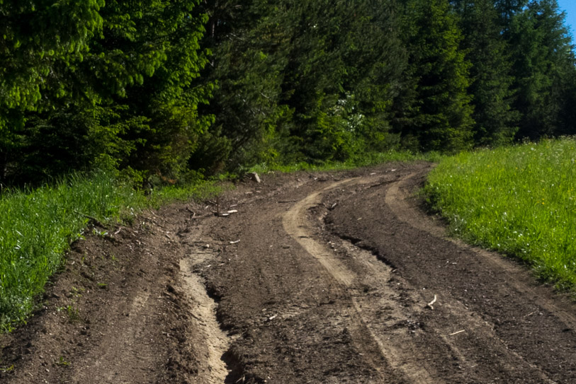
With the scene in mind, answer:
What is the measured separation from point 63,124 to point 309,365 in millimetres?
10567

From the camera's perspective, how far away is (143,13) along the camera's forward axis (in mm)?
12236

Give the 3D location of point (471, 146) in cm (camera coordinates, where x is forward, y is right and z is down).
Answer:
(4853, 1165, -280)

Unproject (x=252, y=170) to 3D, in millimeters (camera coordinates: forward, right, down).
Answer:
(27102, -1347, -730)

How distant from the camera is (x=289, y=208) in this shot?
1879cm

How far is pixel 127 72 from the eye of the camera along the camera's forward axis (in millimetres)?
9826

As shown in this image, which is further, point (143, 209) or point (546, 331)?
point (143, 209)

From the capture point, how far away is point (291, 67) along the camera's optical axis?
1298 inches

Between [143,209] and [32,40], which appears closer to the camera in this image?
[32,40]

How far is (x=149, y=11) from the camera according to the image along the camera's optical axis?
41.4ft

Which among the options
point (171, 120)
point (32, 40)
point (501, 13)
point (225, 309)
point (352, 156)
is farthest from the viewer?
point (501, 13)

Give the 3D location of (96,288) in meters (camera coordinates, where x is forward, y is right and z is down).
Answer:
(10.26, -2.77, 1.38)

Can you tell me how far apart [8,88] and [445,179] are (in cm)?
1271

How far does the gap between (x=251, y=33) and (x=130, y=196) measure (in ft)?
32.5

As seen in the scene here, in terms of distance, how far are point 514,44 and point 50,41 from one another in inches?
2394

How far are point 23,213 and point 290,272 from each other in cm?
484

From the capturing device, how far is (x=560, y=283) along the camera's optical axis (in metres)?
10.7

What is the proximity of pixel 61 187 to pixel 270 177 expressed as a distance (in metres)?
12.5

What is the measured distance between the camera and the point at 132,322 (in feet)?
30.4

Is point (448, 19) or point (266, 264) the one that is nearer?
point (266, 264)

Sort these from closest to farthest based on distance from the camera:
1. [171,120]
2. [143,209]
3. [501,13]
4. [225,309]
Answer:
[225,309]
[143,209]
[171,120]
[501,13]

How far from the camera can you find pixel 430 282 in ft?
36.9

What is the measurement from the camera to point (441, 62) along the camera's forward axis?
4592cm
